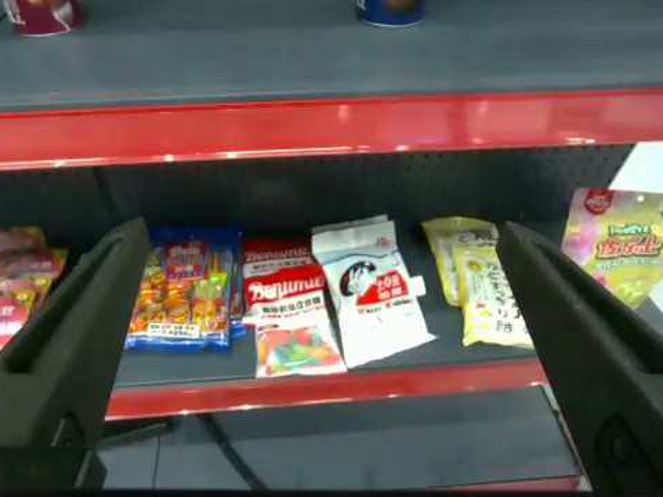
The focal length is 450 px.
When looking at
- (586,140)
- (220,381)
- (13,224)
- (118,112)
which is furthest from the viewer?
(13,224)

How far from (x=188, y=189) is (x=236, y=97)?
42.2 cm

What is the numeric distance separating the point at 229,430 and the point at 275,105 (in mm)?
795

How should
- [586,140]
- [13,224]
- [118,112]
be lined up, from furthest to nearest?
[13,224] > [586,140] > [118,112]

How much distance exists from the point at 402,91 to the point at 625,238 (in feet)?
1.56

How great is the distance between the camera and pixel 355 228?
2.385 feet

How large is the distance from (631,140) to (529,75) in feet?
0.32

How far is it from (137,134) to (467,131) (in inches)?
9.47

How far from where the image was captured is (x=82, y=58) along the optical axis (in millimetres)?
363

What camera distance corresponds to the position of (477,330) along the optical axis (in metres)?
0.67

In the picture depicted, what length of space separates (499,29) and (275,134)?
0.812 ft

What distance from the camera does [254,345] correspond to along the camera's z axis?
63.3 centimetres

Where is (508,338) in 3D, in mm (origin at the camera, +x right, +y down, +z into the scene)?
(251, 130, 661)

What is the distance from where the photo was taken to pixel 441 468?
0.92 meters

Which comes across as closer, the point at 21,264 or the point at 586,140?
the point at 586,140

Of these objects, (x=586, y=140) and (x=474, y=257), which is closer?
(x=586, y=140)

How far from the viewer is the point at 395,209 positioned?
2.640 feet

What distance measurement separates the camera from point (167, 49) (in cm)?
38.0

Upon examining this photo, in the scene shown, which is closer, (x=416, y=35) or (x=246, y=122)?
(x=246, y=122)

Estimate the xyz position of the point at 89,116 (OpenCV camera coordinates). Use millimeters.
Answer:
(-169, -92, 302)

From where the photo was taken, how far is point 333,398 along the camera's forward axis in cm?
62.9

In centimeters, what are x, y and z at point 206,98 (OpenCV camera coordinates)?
(-8.8, -10.5, 31.3)

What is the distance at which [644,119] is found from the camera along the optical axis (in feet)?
1.19
